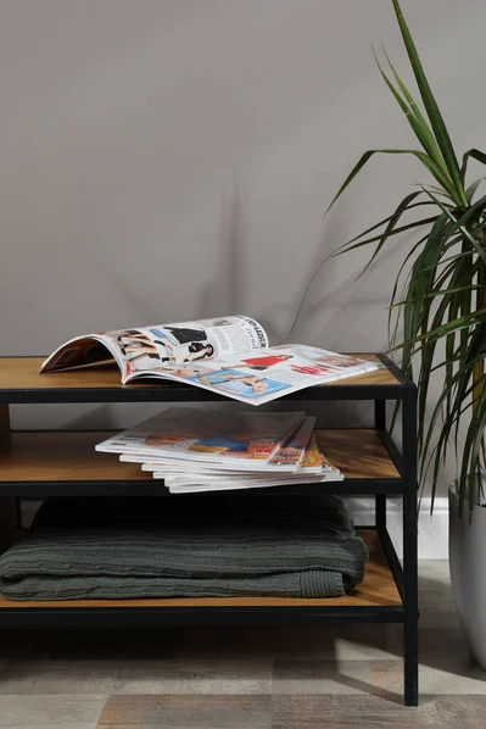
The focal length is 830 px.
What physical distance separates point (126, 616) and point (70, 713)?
0.16 m

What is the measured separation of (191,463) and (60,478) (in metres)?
0.22

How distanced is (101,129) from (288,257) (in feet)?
1.56

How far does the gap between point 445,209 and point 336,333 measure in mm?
580

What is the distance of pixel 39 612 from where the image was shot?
1.28 metres

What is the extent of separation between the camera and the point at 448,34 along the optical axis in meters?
1.69

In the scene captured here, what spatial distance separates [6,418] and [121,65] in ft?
2.53

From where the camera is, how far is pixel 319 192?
175cm

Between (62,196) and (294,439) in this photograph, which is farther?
(62,196)

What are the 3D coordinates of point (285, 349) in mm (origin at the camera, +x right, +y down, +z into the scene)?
(75, -27, 1460)

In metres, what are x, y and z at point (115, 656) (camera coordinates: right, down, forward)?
(-0.22, 0.50, 1.43)

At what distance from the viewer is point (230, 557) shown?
51.2 inches

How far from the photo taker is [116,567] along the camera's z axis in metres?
1.30

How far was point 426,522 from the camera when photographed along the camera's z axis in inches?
71.9

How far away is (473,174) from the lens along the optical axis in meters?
1.73

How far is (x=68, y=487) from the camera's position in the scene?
1.26 meters

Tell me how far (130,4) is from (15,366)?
2.62 ft

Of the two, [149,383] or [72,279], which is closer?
[149,383]

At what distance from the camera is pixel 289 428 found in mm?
1418

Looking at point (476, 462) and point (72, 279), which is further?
point (72, 279)

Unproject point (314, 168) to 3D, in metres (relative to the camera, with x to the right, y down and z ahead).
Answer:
(0.15, -0.41, 1.74)
